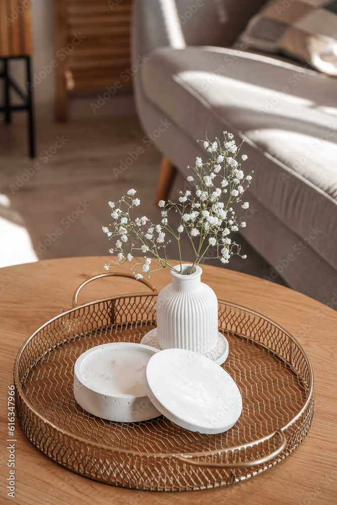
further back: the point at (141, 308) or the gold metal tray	The point at (141, 308).
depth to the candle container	958 millimeters.
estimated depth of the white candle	978 millimeters.
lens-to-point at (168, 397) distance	915 millimeters.
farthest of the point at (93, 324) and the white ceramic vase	The point at (93, 324).
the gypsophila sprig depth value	970 millimeters.
